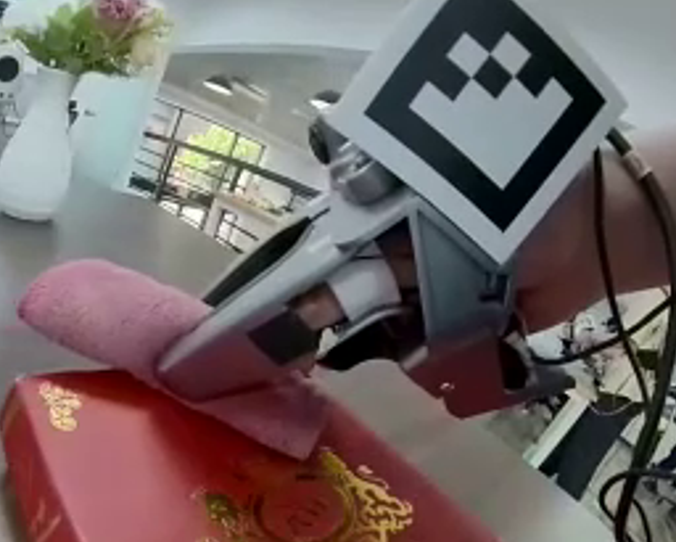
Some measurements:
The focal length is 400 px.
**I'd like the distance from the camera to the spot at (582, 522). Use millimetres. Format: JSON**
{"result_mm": 354}

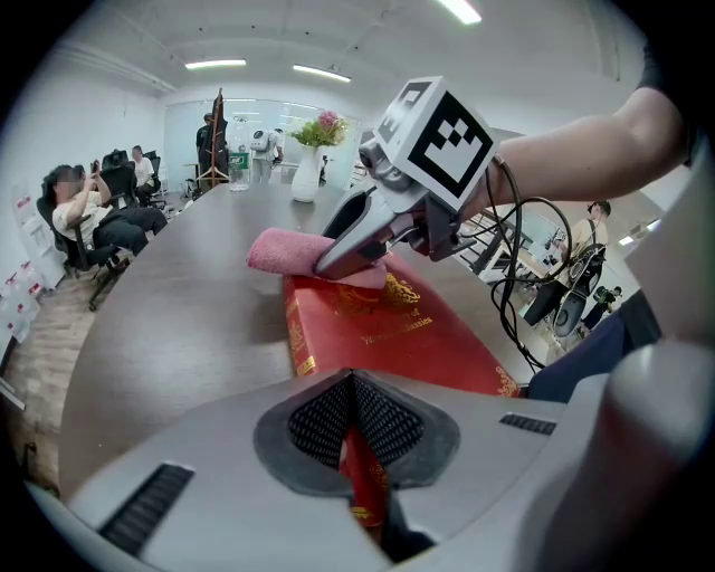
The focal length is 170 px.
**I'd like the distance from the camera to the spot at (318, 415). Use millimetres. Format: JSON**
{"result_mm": 73}

